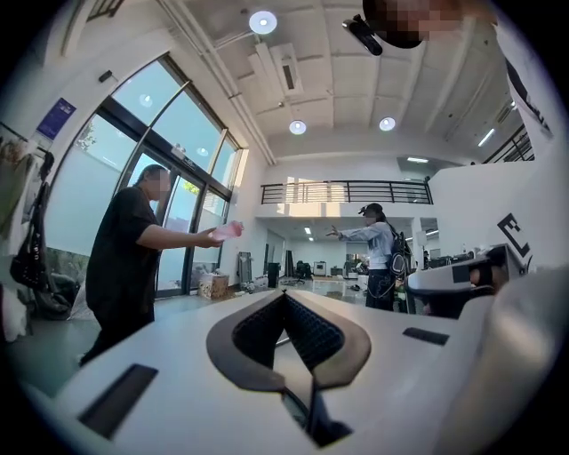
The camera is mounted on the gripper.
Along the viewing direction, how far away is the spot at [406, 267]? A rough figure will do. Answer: The estimated depth of the spot at [406, 267] from the camera is 1.01m.
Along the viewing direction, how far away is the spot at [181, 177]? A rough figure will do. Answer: The estimated depth of the spot at [181, 177] from the camera is 2.31m.
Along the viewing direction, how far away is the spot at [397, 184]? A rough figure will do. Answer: The estimated depth of the spot at [397, 184] from the camera is 3.61m.
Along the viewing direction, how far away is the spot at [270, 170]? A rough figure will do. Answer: The estimated depth of the spot at [270, 170] from the camera is 5.12m.
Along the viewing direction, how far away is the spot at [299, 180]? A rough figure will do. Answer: The estimated depth of the spot at [299, 180] from the camera is 4.64m.
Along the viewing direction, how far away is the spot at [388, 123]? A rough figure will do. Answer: The estimated depth of the spot at [388, 123] from the camera is 3.05m.
